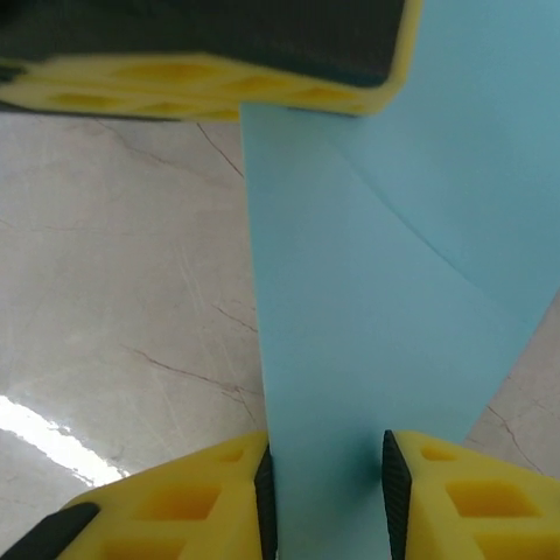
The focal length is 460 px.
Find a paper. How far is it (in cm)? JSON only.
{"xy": [420, 230], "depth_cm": 11.4}
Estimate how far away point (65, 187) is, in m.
0.114
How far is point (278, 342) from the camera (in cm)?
11.0
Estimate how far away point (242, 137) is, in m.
0.113
